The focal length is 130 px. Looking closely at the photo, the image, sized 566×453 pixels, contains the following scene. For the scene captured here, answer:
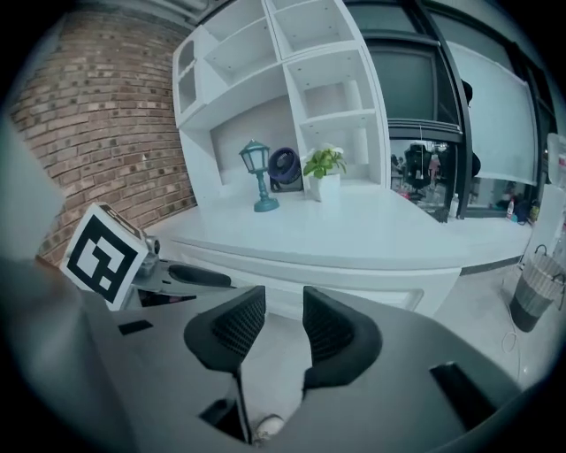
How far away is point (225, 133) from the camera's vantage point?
815mm

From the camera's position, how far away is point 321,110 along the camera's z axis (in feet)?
1.85

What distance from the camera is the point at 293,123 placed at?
655mm

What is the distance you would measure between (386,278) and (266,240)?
170 mm

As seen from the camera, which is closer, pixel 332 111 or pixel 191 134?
pixel 332 111

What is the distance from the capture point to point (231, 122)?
767mm

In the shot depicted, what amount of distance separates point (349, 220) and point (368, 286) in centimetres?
11.6

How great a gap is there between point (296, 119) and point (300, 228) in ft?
1.34

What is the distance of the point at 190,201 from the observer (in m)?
0.87

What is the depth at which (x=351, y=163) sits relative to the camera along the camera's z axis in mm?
607

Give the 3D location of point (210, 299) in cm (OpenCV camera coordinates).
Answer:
(-4.7, 5.1, 7.5)

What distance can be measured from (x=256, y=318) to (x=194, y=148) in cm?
101.9

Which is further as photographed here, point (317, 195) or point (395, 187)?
point (395, 187)

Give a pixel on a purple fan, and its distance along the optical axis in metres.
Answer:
(285, 165), 0.556 metres

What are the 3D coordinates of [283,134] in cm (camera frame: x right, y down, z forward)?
(0.4, -51.6, 70.6)

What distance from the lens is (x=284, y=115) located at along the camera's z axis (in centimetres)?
64.9

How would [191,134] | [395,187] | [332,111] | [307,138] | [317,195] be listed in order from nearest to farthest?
[317,195], [307,138], [332,111], [191,134], [395,187]

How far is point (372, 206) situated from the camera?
259 mm
